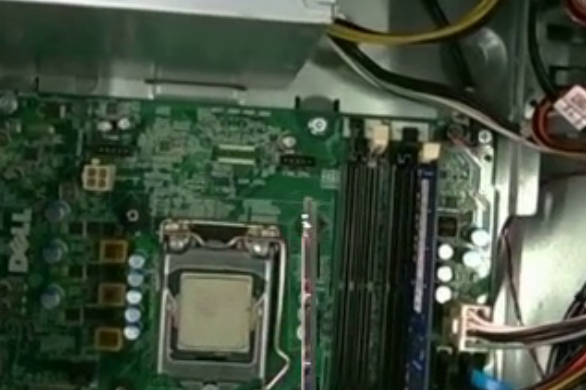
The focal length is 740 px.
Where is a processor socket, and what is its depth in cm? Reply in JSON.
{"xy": [220, 268], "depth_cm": 30.7}
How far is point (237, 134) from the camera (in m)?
0.313
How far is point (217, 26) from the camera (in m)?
0.187
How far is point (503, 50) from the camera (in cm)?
33.1
